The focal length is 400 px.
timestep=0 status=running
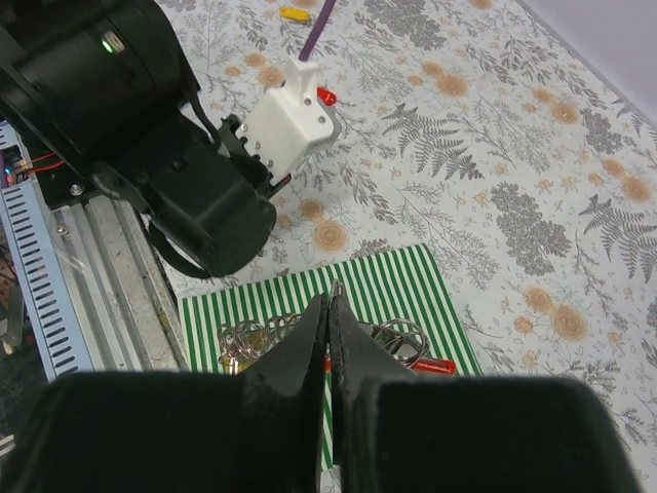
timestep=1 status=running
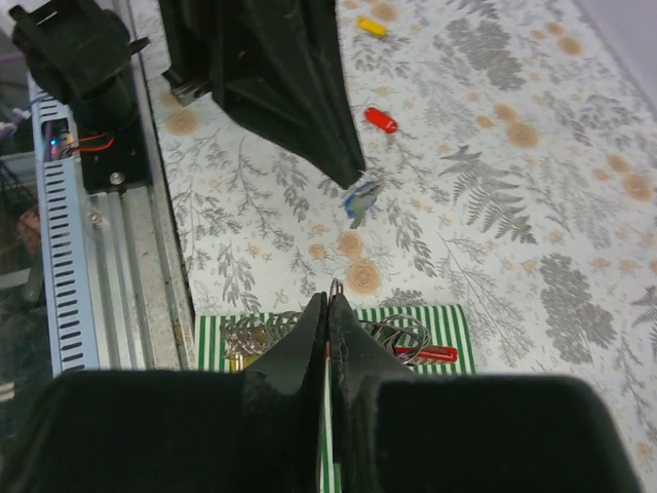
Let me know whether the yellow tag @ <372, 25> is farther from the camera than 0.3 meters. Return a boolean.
True
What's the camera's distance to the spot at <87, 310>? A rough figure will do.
0.40 meters from the camera.
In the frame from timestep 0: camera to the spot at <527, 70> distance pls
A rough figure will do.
Roughly 0.62 meters.
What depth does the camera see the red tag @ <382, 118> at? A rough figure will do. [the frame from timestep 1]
It's roughly 0.52 meters from the lens.
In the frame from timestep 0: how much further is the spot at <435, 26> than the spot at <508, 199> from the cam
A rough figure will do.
I'd say 0.13 meters.
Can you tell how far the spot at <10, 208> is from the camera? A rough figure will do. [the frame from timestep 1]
Roughly 0.42 meters from the viewpoint.
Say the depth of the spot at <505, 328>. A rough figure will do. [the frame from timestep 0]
Roughly 0.44 meters.
